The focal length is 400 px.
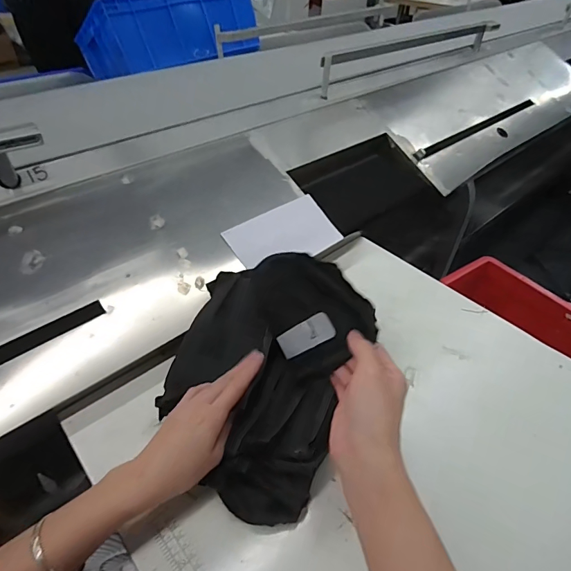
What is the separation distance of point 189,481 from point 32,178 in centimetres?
59.3

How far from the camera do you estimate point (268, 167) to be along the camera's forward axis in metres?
0.866

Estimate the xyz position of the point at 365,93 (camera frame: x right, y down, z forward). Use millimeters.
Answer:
(229, -548, 1131)

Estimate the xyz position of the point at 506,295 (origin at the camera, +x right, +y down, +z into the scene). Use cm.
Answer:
(63.3, 3.0, 114.2)

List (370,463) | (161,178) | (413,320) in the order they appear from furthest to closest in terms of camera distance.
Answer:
(161,178)
(413,320)
(370,463)

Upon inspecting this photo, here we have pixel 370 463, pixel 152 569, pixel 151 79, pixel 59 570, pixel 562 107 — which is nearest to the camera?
pixel 370 463

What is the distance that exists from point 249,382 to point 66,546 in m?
0.193

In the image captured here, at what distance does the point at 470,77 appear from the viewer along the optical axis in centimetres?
136.4

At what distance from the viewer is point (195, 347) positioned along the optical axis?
0.483 metres

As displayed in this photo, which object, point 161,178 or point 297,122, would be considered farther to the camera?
point 297,122

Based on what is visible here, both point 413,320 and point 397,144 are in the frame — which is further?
point 397,144

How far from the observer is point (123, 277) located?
2.135 feet

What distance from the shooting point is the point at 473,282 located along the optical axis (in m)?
1.179

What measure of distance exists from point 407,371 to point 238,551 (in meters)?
0.275

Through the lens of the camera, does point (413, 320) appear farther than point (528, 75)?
No

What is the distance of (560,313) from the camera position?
106.4cm

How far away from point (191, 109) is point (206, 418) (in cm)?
117.4

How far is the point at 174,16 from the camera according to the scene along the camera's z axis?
123.9 centimetres

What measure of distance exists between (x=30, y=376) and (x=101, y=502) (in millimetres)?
308

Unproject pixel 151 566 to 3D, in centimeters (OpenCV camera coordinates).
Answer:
(-11.7, 24.5, 35.0)

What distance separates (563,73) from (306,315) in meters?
1.896

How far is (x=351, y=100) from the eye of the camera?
1.096 metres

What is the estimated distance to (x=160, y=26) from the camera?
1.235m
